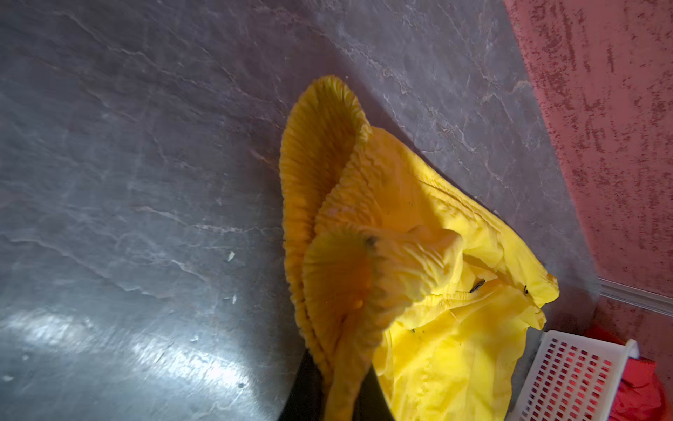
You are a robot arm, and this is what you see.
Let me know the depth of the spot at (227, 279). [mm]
159 mm
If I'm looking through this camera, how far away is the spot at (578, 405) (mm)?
368 mm
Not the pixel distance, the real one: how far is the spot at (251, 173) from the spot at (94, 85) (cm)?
8.4 cm
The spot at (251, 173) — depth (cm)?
15.9 cm
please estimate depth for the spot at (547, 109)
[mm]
372 mm
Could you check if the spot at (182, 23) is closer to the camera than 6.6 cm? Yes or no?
no
